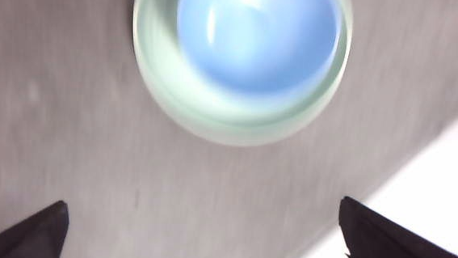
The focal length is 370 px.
measured fingertip distance to the blue bowl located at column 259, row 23	10.4 inches
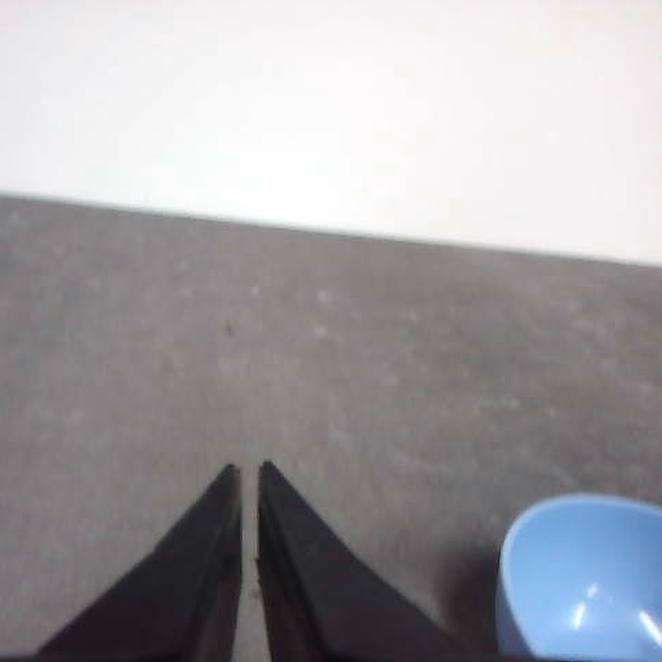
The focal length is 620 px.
measured fingertip distance to the blue bowl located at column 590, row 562	9.1 inches
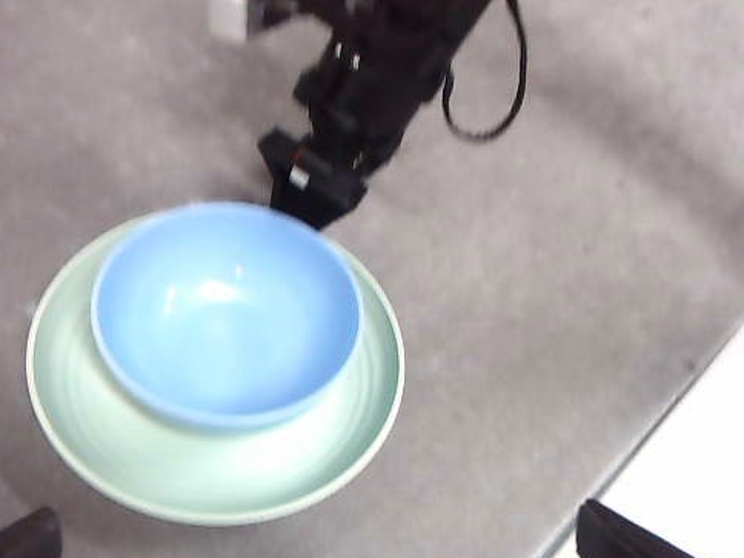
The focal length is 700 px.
measured fingertip distance to the blue bowl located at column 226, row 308	11.6 inches
